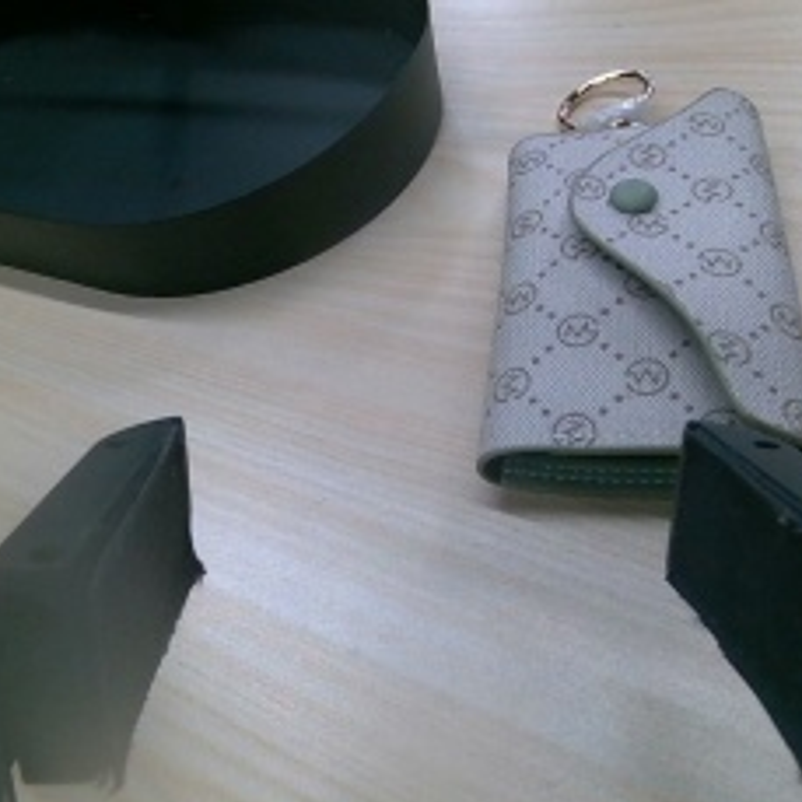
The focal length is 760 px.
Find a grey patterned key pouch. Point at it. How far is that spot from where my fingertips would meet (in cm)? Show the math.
Where the fingertips would meet: pixel (423, 464), depth ≈ 11.2 cm
Grey patterned key pouch: pixel (649, 337), depth ≈ 15.7 cm
Ahead = object depth - fingertip depth = 15.7 - 11.2 = 4.5 cm
Right of the fingertips ≈ 5.0 cm
Down from the fingertips ≈ -2.3 cm
Total distance = √(ahead² + right² + down²) = √(4.5² + 5.0² + (-2.3)²) = 7.1 cm
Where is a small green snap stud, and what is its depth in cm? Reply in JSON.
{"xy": [635, 197], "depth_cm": 17.1}
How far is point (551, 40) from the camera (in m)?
0.26
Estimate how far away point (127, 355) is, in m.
0.22
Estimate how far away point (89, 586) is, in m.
0.07
